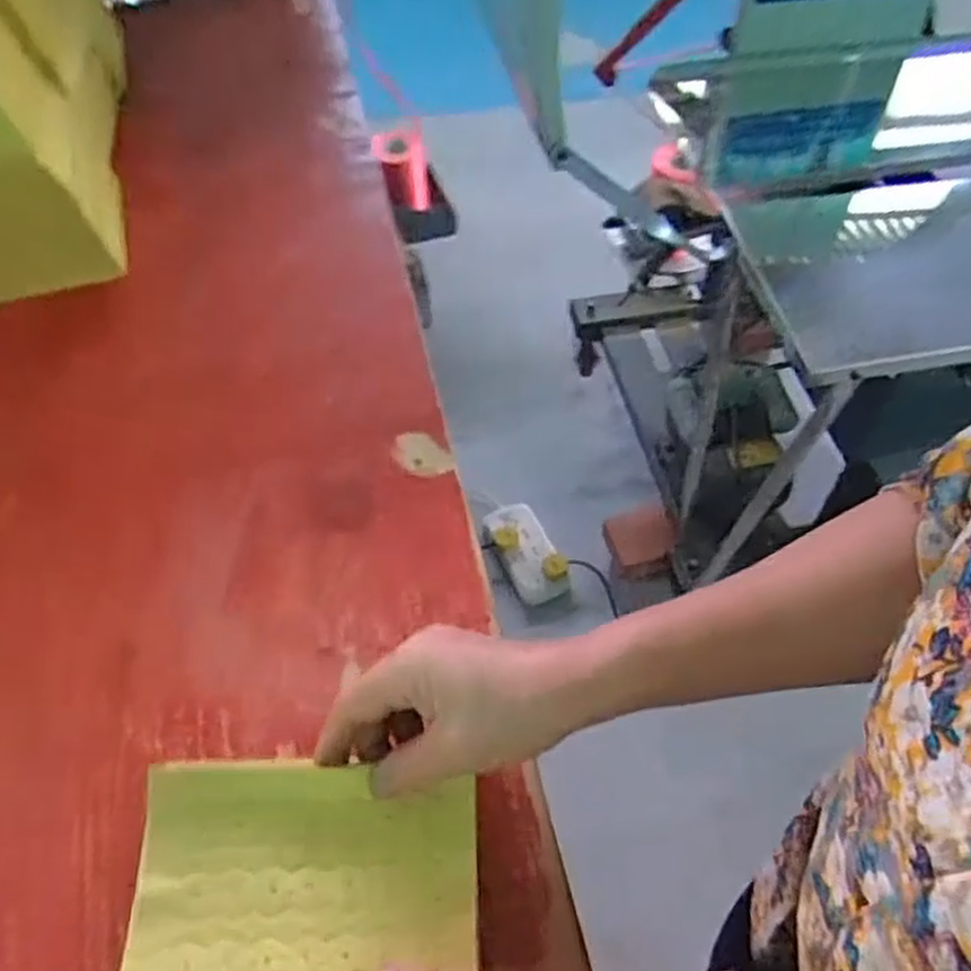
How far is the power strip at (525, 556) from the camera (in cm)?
156.0
